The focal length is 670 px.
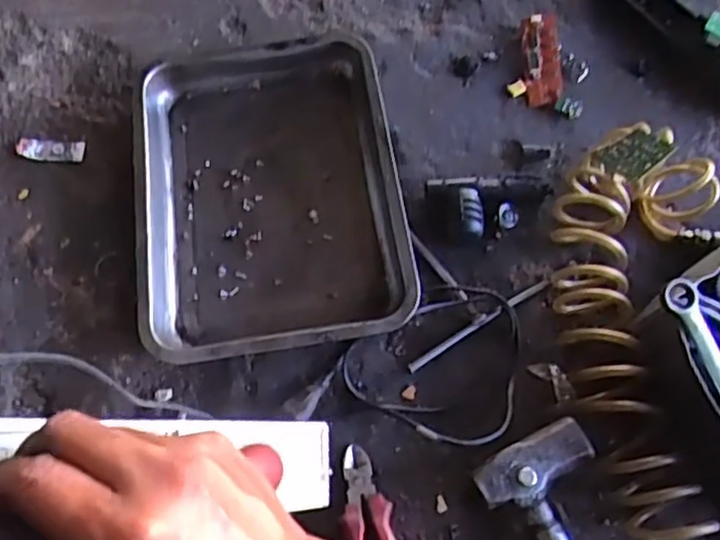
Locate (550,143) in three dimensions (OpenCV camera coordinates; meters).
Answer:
(0.212, -0.141, 0.763)

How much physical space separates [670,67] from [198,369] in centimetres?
62.5

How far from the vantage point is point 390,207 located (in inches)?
26.28

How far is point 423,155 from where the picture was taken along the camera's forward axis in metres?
0.752

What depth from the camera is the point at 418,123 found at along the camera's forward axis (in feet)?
2.518

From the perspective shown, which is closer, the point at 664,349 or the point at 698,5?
the point at 664,349

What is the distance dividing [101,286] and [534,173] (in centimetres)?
47.3

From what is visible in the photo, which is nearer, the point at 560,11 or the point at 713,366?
the point at 713,366

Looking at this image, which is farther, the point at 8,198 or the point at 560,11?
the point at 560,11

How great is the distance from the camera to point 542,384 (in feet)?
2.118

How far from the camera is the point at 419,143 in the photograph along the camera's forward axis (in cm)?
75.8

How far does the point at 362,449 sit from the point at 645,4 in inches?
24.48

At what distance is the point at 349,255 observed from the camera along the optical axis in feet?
2.259

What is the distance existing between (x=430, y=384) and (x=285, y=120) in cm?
33.1

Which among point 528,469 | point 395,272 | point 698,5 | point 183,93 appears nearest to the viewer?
point 528,469

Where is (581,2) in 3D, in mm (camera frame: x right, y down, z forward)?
(273, -330, 846)

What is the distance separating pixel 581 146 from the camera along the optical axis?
2.495 ft

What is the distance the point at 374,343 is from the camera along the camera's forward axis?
66.5cm

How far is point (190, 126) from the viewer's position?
0.747 m

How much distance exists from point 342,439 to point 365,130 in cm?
32.8

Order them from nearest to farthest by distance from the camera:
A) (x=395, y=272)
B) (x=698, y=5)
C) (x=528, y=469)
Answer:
(x=528, y=469) → (x=395, y=272) → (x=698, y=5)

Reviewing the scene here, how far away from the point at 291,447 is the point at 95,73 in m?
0.536

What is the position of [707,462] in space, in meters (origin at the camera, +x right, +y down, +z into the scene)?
(0.299, 0.166, 0.593)
